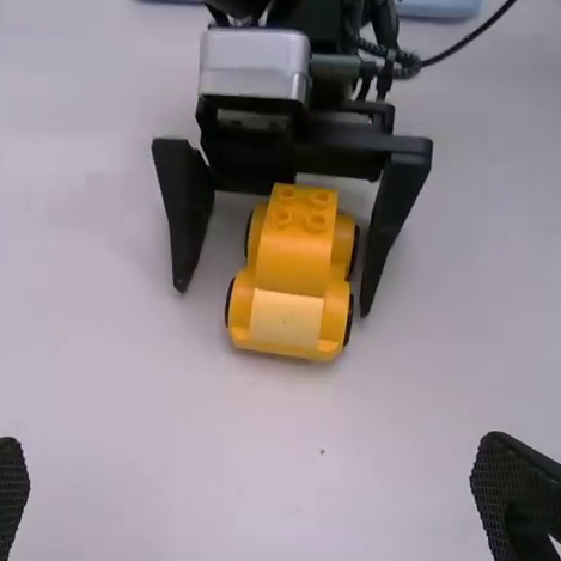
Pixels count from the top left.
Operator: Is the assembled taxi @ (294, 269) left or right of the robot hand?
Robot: That's right.
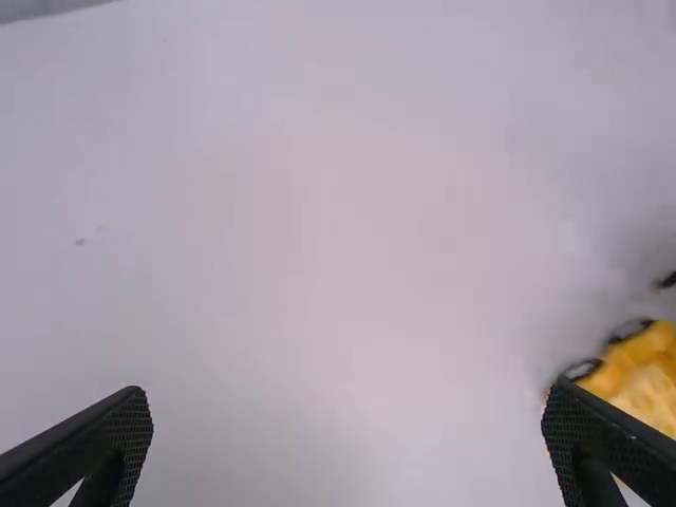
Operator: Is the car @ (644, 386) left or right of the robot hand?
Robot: That's right.
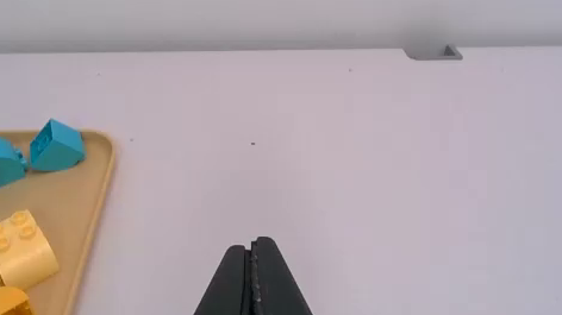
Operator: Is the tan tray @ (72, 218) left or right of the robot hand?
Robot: That's left.
